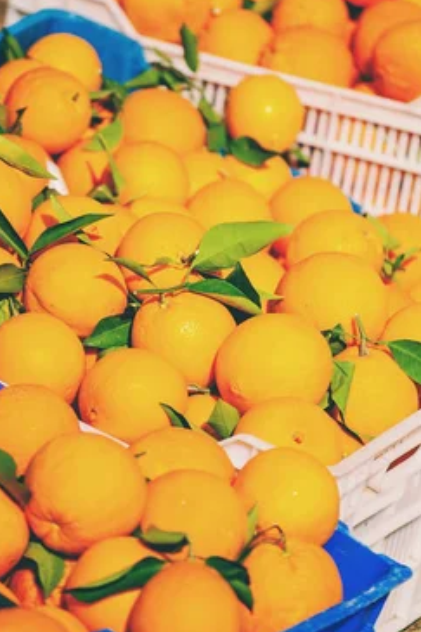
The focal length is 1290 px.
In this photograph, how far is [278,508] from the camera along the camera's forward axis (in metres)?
1.81

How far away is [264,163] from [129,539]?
4.07 ft

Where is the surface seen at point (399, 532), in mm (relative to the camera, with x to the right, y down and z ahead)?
(328, 376, 2275)

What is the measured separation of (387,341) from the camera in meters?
2.24

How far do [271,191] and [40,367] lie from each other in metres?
0.89

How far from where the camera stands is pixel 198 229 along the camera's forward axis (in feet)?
7.57

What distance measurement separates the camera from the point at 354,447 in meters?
2.13

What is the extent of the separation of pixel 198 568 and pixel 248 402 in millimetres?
493

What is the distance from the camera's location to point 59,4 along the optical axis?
3147 mm

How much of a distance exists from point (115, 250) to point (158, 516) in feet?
2.27

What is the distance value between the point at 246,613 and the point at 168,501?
0.59 ft

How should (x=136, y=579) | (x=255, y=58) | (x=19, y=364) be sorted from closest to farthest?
(x=136, y=579) → (x=19, y=364) → (x=255, y=58)

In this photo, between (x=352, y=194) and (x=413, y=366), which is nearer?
(x=413, y=366)

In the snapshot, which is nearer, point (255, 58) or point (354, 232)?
point (354, 232)

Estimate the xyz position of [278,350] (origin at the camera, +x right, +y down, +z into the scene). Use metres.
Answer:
(0.11, 0.05, 2.05)

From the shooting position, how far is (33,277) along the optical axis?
2.18m

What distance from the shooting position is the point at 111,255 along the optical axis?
7.57 feet

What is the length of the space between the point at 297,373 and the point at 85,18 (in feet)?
4.43

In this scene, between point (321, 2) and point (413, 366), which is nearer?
point (413, 366)

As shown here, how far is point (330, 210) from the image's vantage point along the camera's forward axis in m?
2.54

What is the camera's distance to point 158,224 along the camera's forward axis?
7.43 ft

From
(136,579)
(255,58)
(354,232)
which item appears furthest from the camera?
(255,58)

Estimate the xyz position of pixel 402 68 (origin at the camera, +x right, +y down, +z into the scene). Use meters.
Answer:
(0.43, -0.56, 2.90)
